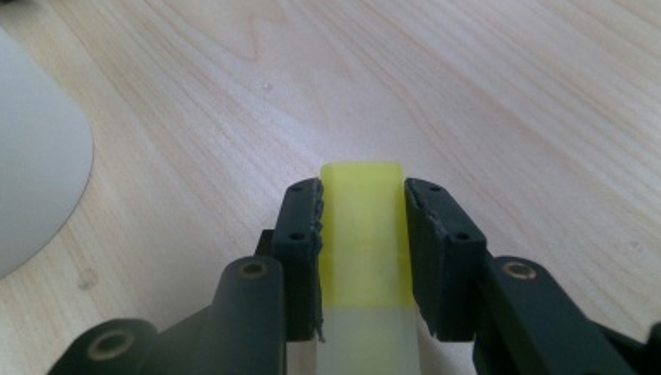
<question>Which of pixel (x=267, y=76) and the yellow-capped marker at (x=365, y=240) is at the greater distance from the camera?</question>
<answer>pixel (x=267, y=76)</answer>
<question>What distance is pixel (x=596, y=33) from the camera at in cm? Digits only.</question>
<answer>14.8</answer>
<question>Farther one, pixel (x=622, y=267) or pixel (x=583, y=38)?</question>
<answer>pixel (x=583, y=38)</answer>
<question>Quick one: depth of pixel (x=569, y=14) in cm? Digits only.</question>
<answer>15.3</answer>
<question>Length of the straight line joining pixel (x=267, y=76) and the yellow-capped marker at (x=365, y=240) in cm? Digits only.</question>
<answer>8.3</answer>
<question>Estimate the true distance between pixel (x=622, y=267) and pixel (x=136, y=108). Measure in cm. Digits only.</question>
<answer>16.9</answer>
